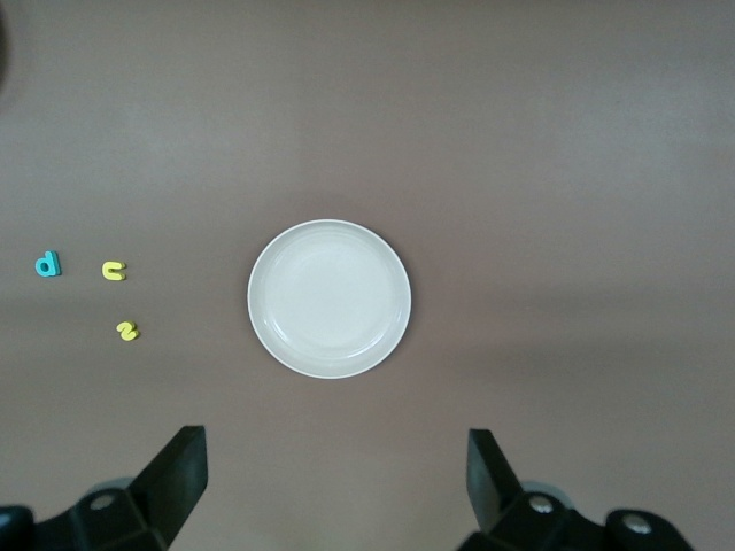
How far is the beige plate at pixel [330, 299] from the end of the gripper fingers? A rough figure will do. The beige plate is 40 centimetres away.
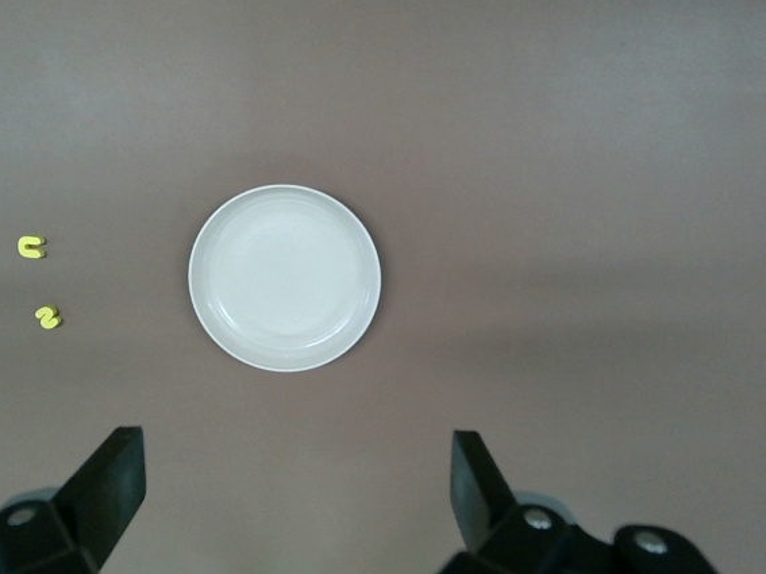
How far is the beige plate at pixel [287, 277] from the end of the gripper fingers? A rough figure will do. The beige plate is 40 centimetres away.
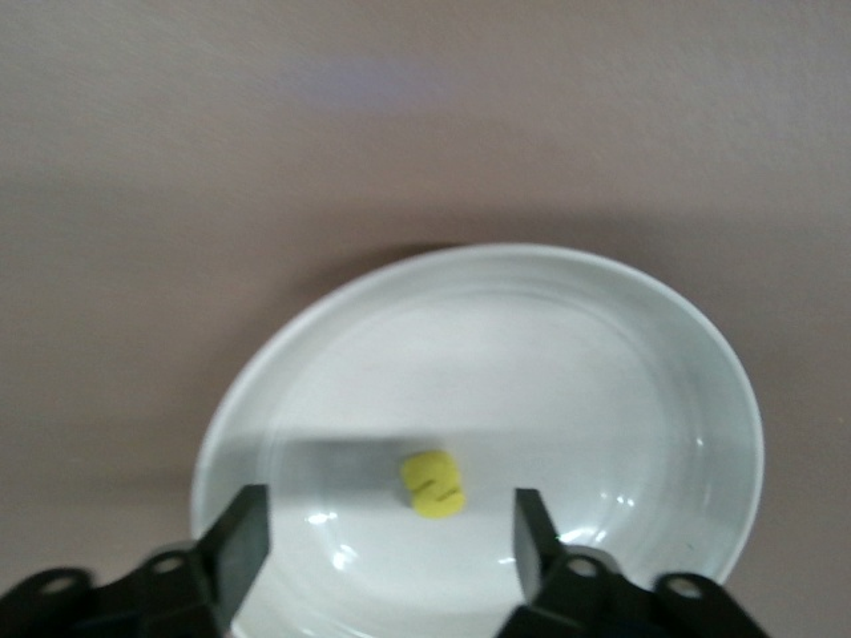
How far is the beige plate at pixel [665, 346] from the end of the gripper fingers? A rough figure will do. The beige plate is 11 centimetres away.
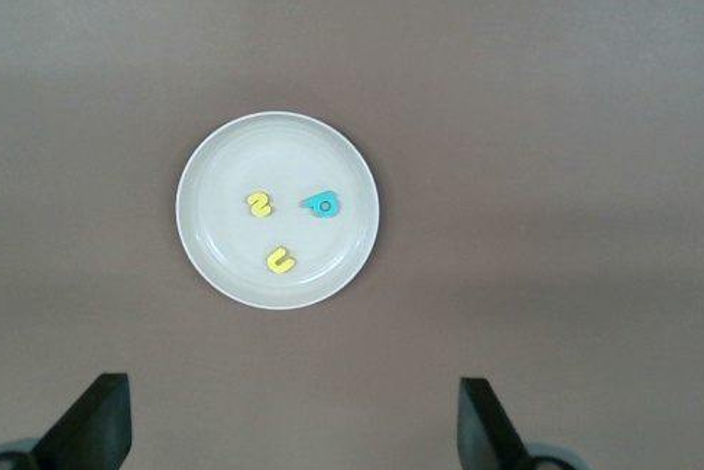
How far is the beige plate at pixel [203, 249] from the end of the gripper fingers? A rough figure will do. The beige plate is 42 centimetres away.
